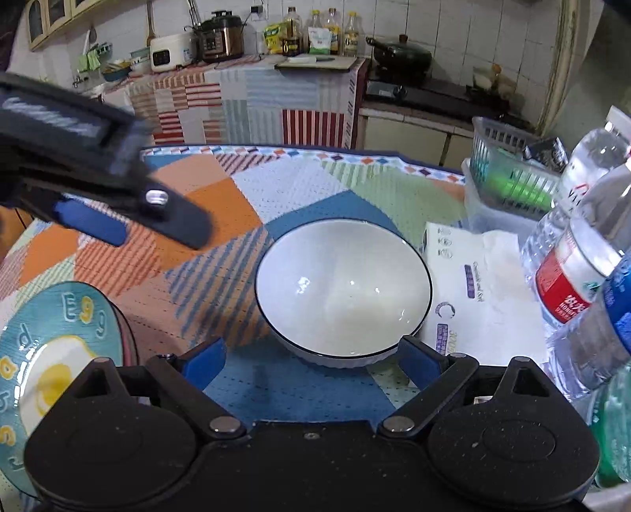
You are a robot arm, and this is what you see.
Find the depth of point (107, 379). Don't use digits.
Sixty-seven millimetres
Where in the image can you see the tissue pack? If it isn't there, say "NOT_FOUND".
(481, 287)
Distance of the green basket from the lens? Don't use digits. If it isn't there, say "NOT_FOUND".
Two hundred twenty-two millimetres
What's the distance from my viewpoint to the egg plate? Don't use digits. If it isn't there, say "NOT_FOUND".
One hundred ninety-four millimetres
How long would a straight line from point (391, 41) to point (85, 339) be? Don't use digits.
One thousand three hundred ninety-four millimetres
Check whether the camera can see a white bowl.
Yep
